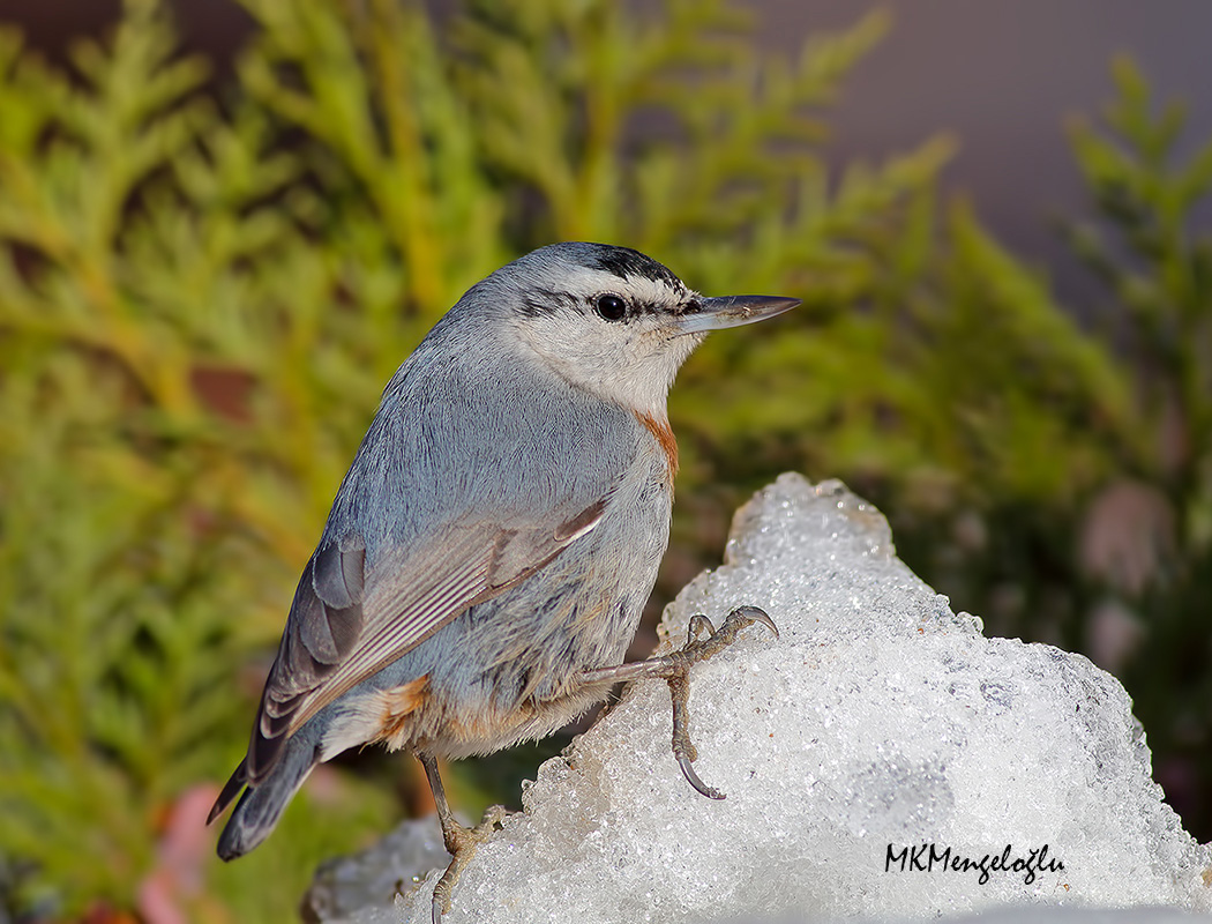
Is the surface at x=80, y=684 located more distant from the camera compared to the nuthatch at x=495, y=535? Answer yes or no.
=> yes
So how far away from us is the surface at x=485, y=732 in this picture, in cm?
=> approx. 25.6 cm
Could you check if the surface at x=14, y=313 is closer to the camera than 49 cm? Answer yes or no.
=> yes
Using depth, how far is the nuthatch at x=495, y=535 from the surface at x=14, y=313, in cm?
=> approx. 16.6 cm
